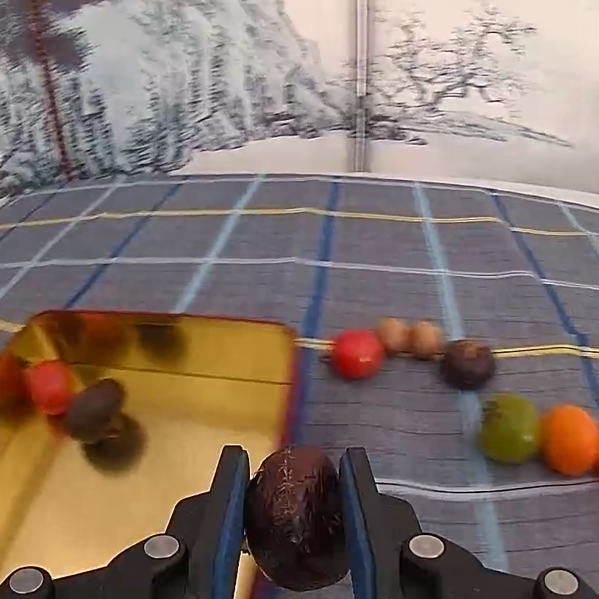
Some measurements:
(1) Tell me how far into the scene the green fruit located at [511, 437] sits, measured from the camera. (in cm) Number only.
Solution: 21.3
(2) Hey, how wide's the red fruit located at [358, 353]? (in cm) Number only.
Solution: 3.5
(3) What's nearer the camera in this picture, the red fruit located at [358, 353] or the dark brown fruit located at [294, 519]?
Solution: dark brown fruit
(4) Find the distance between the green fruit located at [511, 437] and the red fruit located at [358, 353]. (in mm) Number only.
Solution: 103
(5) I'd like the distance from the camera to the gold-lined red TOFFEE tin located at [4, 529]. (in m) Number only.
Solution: 0.195
